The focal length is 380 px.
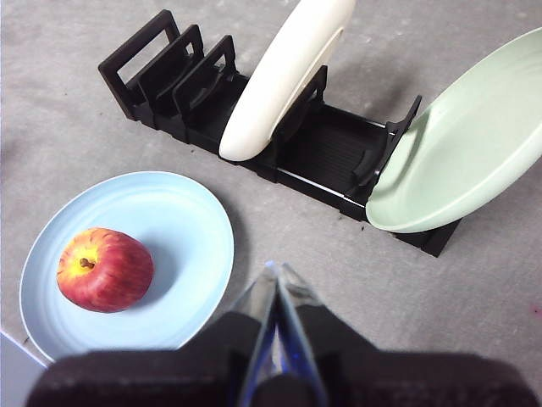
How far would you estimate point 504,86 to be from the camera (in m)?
0.326

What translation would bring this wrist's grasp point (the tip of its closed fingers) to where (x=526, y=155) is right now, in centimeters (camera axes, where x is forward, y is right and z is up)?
(8.3, 14.1, 5.2)

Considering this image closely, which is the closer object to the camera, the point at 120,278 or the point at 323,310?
the point at 323,310

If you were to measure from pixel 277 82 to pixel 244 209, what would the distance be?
0.164 m

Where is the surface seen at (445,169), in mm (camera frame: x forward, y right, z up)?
(328, 144, 28)

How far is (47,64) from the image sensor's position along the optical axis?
558mm

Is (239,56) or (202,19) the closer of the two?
(239,56)

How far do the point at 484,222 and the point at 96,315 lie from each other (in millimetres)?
376

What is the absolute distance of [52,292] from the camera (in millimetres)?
364

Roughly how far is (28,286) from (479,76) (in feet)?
1.517

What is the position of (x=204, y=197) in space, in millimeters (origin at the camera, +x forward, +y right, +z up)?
(389, -75, 5)

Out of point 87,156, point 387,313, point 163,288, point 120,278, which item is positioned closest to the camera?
point 120,278

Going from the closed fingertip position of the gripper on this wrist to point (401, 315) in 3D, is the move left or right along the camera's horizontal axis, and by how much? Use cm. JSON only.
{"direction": "right", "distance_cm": 10.8}

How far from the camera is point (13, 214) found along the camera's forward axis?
424mm

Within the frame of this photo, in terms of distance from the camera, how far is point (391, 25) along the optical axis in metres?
0.537

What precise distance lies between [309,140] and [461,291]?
8.59 inches

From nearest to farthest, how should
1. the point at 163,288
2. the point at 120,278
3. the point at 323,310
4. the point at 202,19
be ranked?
the point at 323,310
the point at 120,278
the point at 163,288
the point at 202,19

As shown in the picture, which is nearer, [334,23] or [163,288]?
[334,23]

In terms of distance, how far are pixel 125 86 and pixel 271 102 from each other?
24.9 cm

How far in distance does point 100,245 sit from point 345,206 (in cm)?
22.4

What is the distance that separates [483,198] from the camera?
23.3 cm

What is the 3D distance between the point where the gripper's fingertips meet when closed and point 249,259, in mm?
242

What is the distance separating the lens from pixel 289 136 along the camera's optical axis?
412mm

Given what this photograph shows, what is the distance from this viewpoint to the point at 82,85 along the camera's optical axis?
1.733ft

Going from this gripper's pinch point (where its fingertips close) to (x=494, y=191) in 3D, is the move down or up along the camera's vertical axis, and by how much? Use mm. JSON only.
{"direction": "up", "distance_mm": 33}

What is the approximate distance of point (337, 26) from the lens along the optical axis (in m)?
0.298

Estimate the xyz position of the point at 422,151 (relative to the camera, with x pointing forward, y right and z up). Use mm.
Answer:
(392, 148, 52)
